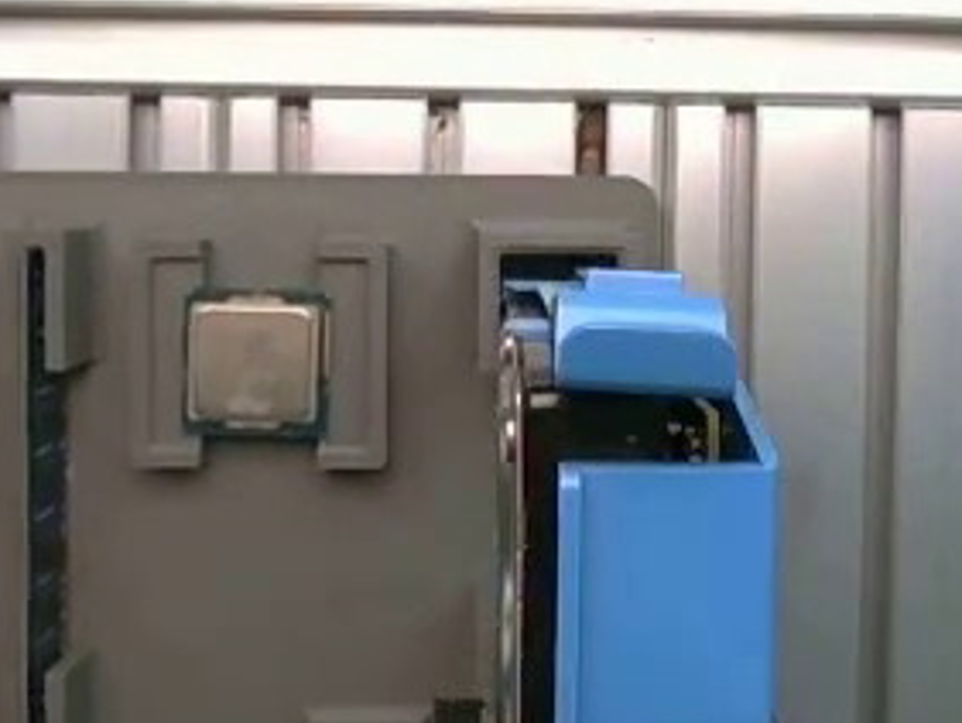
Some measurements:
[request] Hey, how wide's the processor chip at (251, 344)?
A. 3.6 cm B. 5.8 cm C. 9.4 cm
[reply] A.
